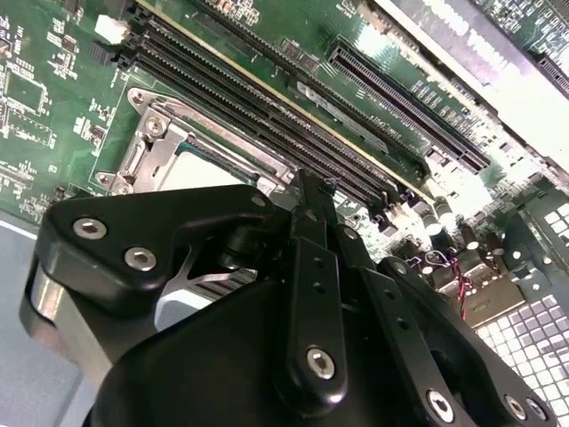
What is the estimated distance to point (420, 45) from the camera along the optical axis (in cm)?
7.6

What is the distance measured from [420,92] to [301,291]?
113mm

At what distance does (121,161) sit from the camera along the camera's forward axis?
182 mm

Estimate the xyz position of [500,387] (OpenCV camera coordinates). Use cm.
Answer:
(5.0, 4.0, 8.0)

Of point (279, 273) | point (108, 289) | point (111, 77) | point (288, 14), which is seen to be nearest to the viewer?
point (108, 289)

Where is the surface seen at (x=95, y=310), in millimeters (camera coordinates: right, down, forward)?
(-37, 20, 69)

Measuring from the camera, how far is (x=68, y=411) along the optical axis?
6.75 inches

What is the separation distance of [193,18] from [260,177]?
78mm

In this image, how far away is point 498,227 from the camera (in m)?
0.20

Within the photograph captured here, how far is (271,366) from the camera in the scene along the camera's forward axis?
0.07 metres

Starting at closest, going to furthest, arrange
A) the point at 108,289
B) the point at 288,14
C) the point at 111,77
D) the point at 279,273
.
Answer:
the point at 108,289, the point at 279,273, the point at 288,14, the point at 111,77

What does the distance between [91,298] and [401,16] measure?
0.08 m

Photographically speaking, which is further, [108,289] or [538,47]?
[538,47]

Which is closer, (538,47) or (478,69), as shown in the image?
(478,69)

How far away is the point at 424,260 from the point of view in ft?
0.67

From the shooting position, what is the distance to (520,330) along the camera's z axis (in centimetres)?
17.7

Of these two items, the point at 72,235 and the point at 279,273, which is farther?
the point at 279,273

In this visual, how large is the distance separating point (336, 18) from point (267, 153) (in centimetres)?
6.6

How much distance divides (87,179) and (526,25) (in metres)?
0.22

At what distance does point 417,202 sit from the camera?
163 millimetres

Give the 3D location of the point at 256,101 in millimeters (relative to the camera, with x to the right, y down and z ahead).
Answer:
(-12, -48, 153)

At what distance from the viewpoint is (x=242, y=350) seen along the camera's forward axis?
6.7 cm

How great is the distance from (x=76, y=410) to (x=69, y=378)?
0.64 inches
